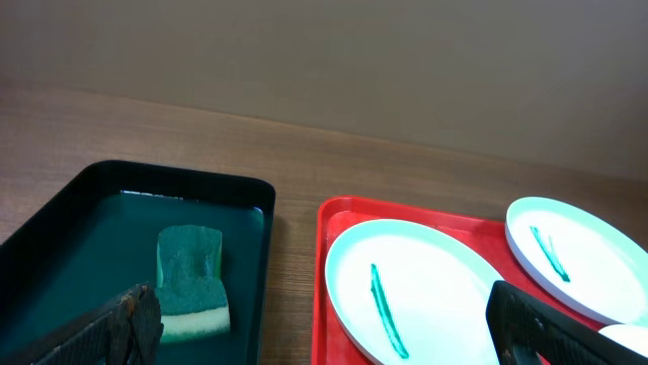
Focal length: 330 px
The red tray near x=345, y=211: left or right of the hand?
right

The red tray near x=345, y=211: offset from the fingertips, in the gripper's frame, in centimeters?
right by 2.6 / down by 13.6 / forward by 27.6

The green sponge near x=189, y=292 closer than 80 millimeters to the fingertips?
no

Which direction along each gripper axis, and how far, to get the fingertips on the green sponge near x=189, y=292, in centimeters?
left by 9.6 / down by 10.1 / forward by 10.5

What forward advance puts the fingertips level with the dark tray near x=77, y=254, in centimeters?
14.7

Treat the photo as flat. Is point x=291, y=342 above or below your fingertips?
below

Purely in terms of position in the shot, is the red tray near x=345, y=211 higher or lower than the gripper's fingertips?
higher

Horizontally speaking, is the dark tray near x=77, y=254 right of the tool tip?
no

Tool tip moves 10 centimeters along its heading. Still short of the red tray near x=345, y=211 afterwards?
yes

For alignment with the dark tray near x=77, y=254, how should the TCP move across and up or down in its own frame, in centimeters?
left by 20.6 / down by 10.2

